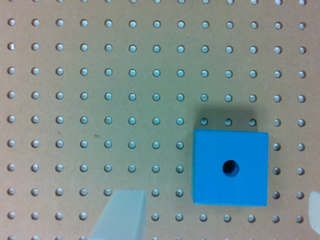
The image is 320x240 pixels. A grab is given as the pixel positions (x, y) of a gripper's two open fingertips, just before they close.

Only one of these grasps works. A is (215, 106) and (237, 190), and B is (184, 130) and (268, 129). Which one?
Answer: B

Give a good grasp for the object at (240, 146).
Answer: [[182, 162], [270, 165]]

